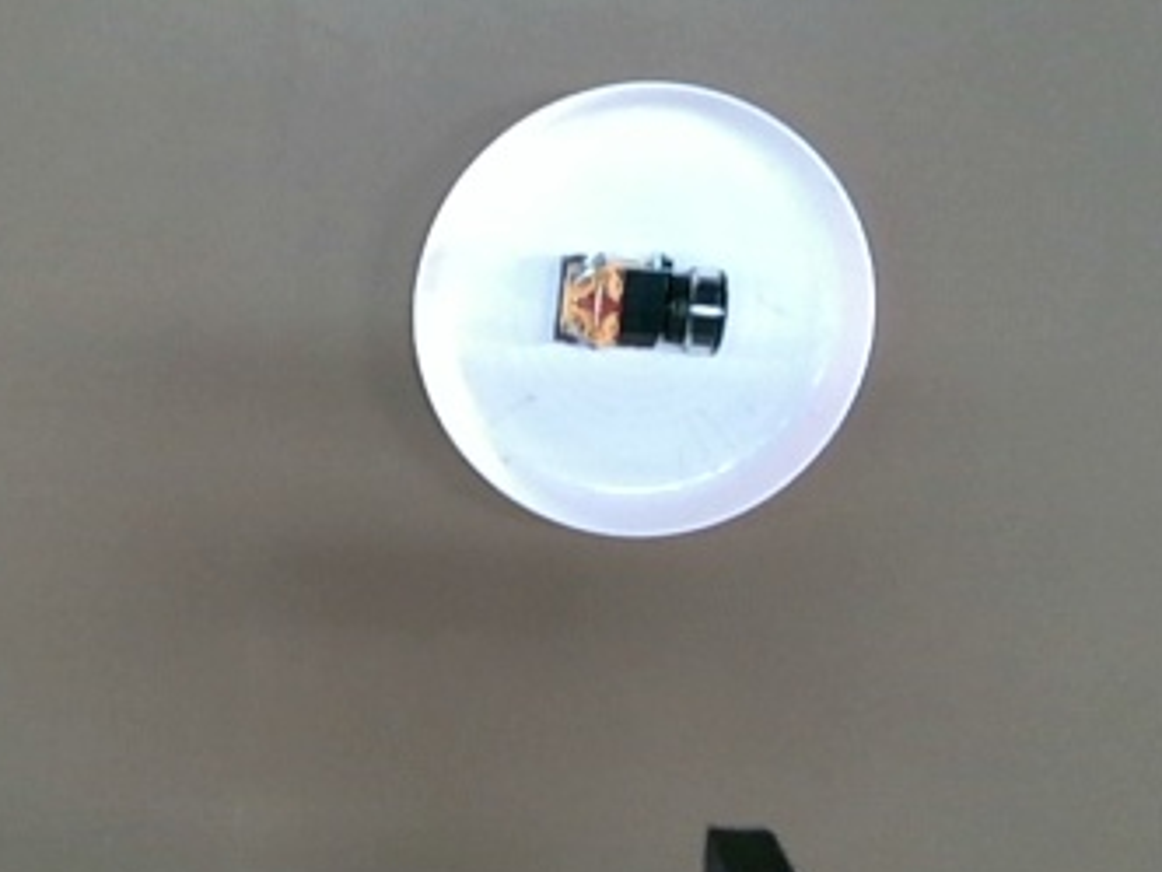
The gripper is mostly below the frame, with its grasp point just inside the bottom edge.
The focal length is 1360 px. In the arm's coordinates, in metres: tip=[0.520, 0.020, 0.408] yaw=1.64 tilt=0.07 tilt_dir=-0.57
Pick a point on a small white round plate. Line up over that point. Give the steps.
Small white round plate: at (603, 439)
Going straight down, the gripper lands at: (411, 347)
Offset right in the image ≈ 0.080 m
Offset up in the image ≈ -0.043 m
Image right, in the arm's axes = (cos(yaw), sin(yaw)) = (cos(1.64), sin(1.64)) = (-0.069, 0.998)
Image up, in the arm's axes = (-sin(yaw), cos(yaw)) = (-0.998, -0.069)
Move = offset right × image right + offset up × image up = 0.080 × (-0.069, 0.998) + (-0.043) × (-0.998, -0.069) = (0.037, 0.083) m
Goal = tip + move = (0.520, 0.020) + (0.037, 0.083) = (0.557, 0.103) m
Distance to move = √(0.037² + 0.083²) = 0.091 m
Lined up already (within 0.02 m)? 0.091 ≥ 0.02, so no
